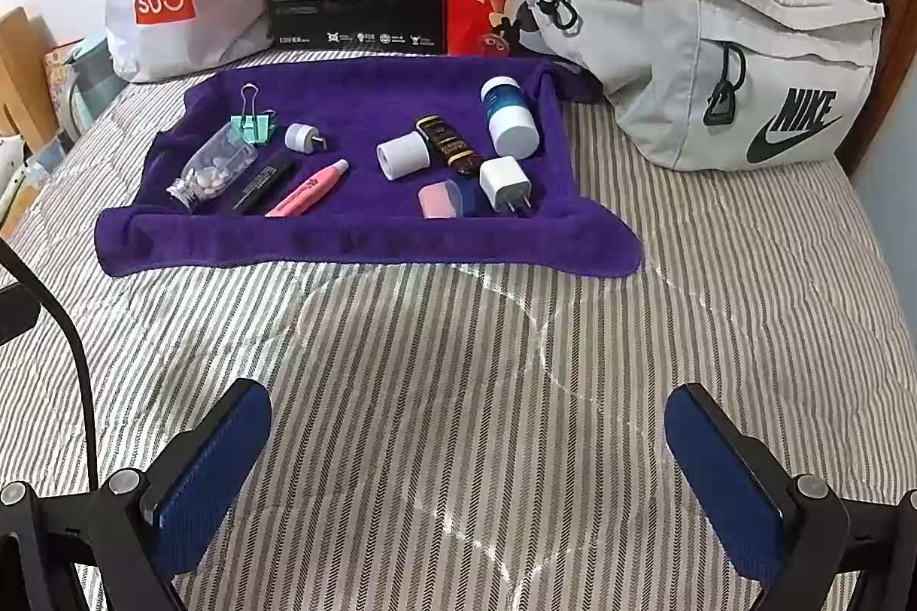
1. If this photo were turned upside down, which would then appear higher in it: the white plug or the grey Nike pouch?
the white plug
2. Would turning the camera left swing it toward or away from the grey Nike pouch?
away from
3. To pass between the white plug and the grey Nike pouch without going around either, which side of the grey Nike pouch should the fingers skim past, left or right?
left
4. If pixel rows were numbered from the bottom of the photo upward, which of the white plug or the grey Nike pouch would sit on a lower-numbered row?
the white plug
